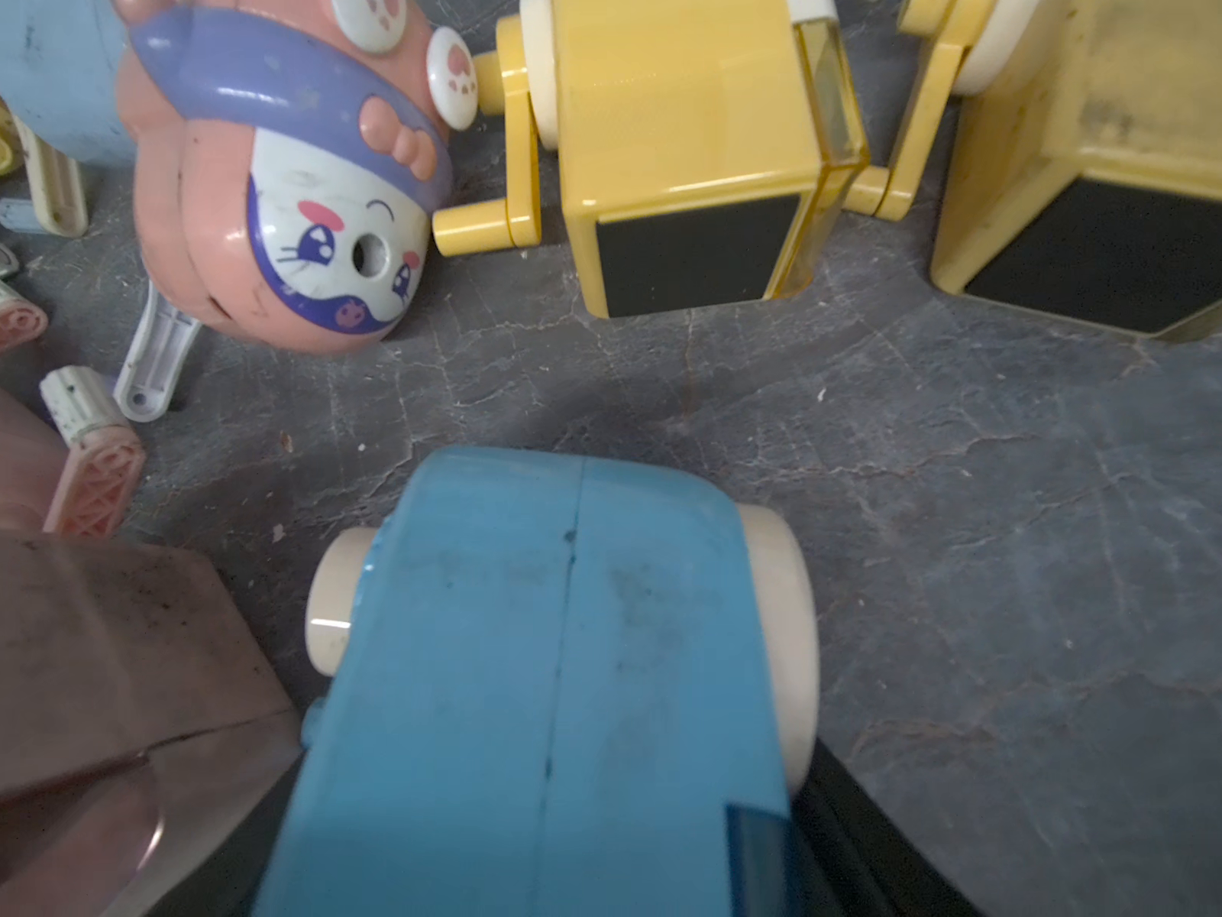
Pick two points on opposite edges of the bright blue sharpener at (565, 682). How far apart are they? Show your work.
Physical span ≈ 5.4 cm
Edge pixels: (332, 682), (771, 682)
Span in the image = 771 - 332 = 439 px
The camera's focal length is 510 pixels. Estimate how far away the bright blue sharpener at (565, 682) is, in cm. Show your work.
Distance from the camera = focal length * physical span / span in the image = 510 * 5.4 / 439 = 6.3 cm
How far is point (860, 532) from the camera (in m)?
0.12
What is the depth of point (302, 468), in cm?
15.3
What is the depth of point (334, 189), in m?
0.11
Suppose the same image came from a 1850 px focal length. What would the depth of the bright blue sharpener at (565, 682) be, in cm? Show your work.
Distance from the camera = focal length * physical span / span in the image = 1850 * 5.4 / 439 = 22.8 cm
